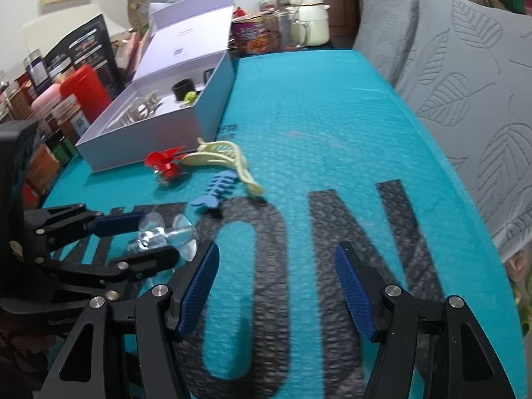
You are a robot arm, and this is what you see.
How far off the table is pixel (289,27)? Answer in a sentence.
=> Its height is 6.1 cm.
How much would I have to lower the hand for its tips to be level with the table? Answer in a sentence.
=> I'd estimate 3.4 cm.
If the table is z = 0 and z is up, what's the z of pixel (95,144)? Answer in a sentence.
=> Its height is 4.9 cm.
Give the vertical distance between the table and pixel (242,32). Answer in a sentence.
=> Its height is 6.1 cm.
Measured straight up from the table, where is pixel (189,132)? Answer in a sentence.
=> It's 2.6 cm up.
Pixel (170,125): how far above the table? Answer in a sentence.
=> Its height is 4.1 cm.
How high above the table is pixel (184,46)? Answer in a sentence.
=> Its height is 8.4 cm.
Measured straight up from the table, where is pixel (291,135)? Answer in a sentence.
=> Its height is 0.0 cm.
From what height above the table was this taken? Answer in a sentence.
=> The camera is at 15.4 cm.
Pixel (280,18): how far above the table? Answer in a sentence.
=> Its height is 8.3 cm.
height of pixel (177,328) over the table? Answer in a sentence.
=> Its height is 8.2 cm.
